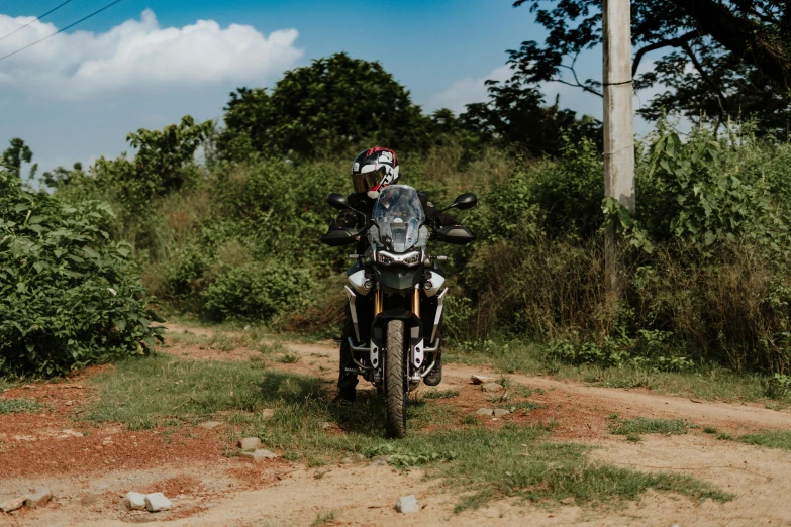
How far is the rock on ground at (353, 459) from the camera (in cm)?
541.0
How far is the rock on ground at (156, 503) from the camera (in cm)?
461.3
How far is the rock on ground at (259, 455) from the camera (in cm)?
553.1
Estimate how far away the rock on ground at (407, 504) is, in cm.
433.2
